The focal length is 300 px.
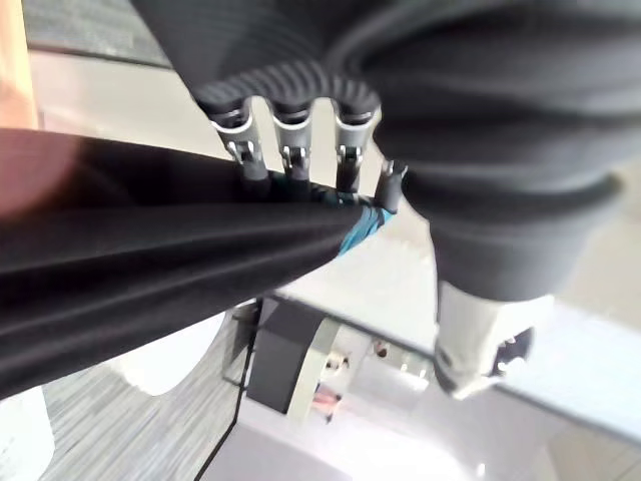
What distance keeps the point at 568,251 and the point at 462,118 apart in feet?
0.162

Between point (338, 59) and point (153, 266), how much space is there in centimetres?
7.4

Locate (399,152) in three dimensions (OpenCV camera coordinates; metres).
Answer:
(0.017, -0.024, 0.074)

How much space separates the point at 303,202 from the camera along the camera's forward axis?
121 mm

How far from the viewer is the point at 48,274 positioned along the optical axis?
7.9 cm

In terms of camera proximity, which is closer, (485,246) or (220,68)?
(220,68)

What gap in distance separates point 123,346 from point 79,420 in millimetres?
1547

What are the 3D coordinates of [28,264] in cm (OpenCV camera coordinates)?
(-6.8, 0.3, 6.9)

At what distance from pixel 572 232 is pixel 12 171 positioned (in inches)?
5.22

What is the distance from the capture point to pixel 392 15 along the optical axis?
0.048 meters

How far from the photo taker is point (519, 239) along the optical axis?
7.6 cm

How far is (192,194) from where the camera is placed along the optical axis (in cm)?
10.8

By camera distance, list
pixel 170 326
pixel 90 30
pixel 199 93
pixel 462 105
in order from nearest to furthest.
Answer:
1. pixel 462 105
2. pixel 199 93
3. pixel 170 326
4. pixel 90 30

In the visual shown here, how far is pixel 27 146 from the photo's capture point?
2.88 inches

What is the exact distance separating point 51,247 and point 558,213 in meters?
0.115

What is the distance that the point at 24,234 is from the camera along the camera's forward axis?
6.8 cm

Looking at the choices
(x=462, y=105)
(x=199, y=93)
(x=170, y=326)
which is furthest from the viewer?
(x=170, y=326)

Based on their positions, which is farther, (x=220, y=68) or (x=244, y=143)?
(x=244, y=143)

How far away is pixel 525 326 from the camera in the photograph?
160 mm

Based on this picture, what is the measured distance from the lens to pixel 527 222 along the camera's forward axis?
68mm

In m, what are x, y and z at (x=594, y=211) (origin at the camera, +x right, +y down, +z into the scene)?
(0.058, -0.008, 0.066)

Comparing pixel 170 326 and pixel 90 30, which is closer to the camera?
pixel 170 326

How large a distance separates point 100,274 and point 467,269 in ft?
0.404
